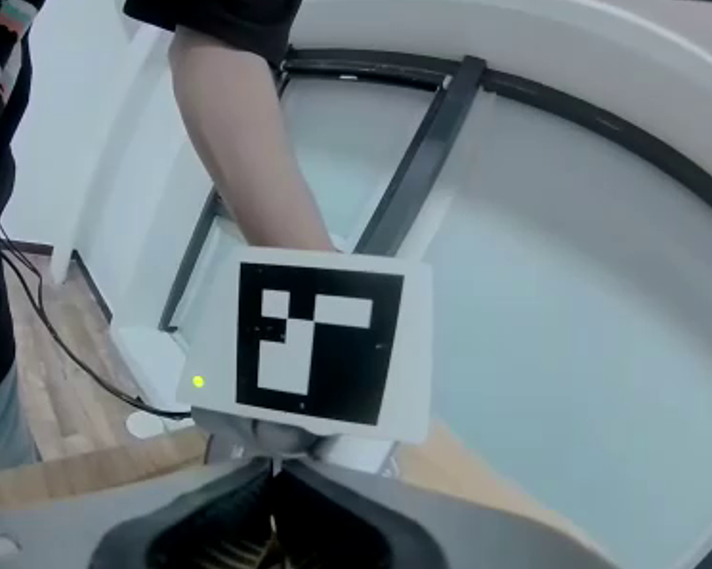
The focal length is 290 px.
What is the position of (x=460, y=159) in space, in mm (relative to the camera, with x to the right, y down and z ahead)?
(384, -441, 1028)

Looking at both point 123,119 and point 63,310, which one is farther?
point 123,119

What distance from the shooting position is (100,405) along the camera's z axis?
749 millimetres

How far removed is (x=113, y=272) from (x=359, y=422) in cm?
176.3

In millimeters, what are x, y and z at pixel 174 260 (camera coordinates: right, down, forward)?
(-924, -147, 1298)

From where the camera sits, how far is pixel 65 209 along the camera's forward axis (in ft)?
3.875

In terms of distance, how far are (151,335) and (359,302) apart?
1.584 meters

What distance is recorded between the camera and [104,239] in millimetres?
1328

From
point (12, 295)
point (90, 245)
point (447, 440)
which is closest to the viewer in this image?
point (447, 440)

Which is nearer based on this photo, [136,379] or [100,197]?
[136,379]

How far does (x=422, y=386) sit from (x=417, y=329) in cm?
1.9

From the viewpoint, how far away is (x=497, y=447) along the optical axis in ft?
2.793

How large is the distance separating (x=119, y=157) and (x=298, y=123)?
114.0cm

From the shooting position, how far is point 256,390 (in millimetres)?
91

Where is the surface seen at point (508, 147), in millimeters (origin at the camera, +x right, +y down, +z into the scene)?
(544, -470, 972)

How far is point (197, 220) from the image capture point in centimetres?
131.1

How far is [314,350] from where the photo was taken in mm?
90

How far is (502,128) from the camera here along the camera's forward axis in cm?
98.5

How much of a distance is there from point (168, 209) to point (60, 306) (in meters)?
0.846

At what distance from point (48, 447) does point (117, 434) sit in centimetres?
25.5

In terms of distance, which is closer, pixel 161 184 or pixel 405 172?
pixel 405 172

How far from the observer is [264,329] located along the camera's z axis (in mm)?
89

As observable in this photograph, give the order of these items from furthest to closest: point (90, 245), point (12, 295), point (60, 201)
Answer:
point (90, 245) → point (60, 201) → point (12, 295)
